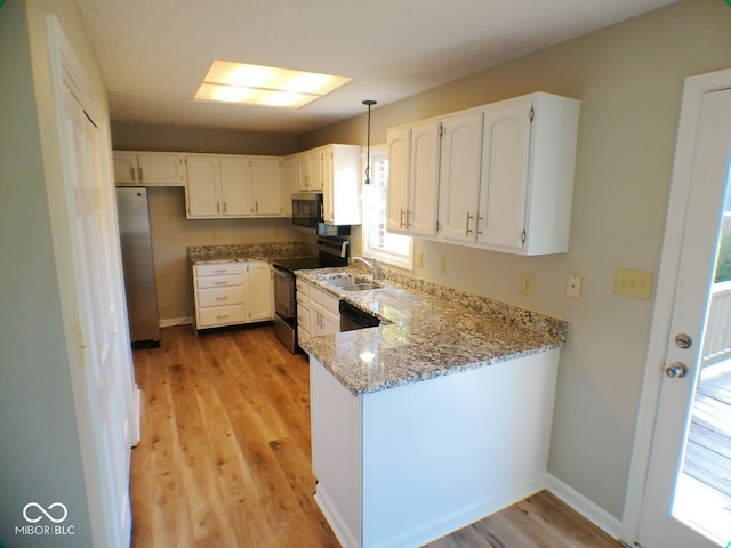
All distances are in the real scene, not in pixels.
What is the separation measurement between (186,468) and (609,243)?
8.66ft

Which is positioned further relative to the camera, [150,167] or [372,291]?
[150,167]

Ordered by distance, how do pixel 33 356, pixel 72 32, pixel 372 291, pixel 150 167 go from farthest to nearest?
pixel 150 167 > pixel 372 291 > pixel 72 32 > pixel 33 356

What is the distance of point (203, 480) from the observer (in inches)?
95.1

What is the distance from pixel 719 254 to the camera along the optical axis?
1.62 metres

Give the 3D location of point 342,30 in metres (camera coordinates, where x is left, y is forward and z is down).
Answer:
(0.11, 1.96, -1.14)

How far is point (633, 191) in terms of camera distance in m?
1.85

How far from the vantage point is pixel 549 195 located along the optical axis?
6.66 ft

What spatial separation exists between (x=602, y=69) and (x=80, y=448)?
8.29ft

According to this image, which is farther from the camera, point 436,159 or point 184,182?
point 184,182

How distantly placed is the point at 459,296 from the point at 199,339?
10.6ft

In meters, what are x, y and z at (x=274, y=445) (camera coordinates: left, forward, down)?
(0.60, 2.75, 1.13)

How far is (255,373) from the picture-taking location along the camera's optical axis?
386 centimetres

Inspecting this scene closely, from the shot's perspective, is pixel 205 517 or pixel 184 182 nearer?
pixel 205 517

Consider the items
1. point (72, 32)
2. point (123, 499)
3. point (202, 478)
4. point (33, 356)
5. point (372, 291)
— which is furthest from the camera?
point (372, 291)

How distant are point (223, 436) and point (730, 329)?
2.84 meters

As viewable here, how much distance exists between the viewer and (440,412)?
192 cm

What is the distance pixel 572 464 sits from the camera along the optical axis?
2.22m

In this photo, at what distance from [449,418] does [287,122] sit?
361 centimetres

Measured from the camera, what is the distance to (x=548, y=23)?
187 centimetres

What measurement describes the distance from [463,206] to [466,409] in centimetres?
108

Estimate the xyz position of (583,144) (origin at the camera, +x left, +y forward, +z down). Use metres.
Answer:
(-1.05, 2.02, -0.63)

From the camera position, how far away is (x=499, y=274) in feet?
8.41
